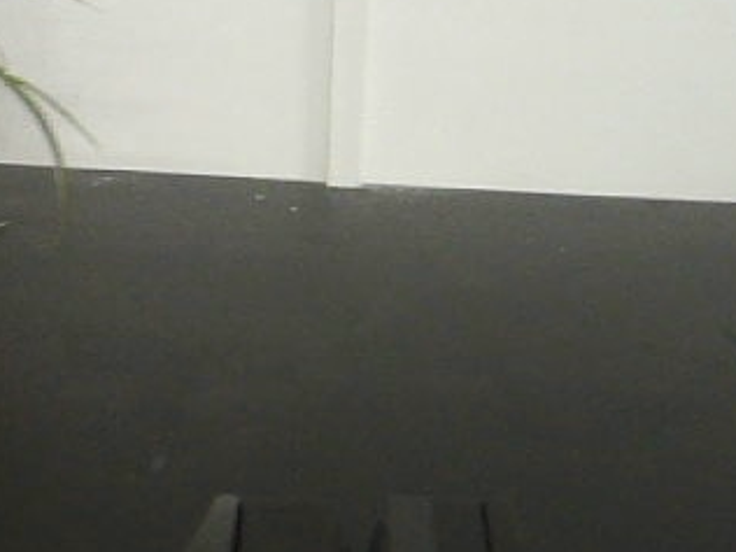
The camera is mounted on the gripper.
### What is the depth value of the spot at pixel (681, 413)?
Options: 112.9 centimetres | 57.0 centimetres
57.0 centimetres

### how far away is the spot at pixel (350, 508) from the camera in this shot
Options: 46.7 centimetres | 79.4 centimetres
46.7 centimetres

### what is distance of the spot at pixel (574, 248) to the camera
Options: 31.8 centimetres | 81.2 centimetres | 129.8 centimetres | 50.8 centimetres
81.2 centimetres

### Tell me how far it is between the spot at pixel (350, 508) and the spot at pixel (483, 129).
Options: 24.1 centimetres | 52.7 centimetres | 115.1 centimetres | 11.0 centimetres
52.7 centimetres

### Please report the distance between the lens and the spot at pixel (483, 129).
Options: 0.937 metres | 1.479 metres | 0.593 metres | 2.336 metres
0.937 metres

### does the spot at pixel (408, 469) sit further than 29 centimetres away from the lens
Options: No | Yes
Yes

